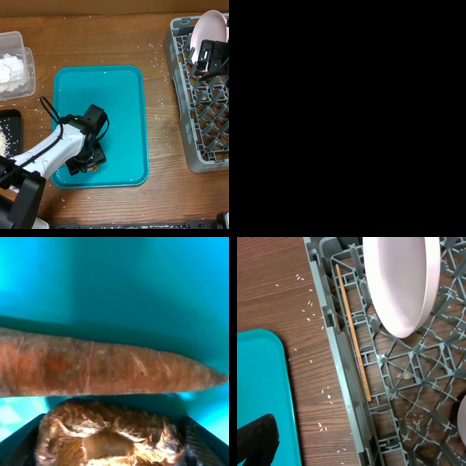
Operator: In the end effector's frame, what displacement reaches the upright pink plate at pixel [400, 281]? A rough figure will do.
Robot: right 0.03 m, then up 0.04 m, then forward 0.22 m
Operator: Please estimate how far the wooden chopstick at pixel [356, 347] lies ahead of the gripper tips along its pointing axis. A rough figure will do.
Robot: around 0.24 m
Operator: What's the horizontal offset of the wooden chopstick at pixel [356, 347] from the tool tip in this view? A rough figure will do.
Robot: left 0.03 m
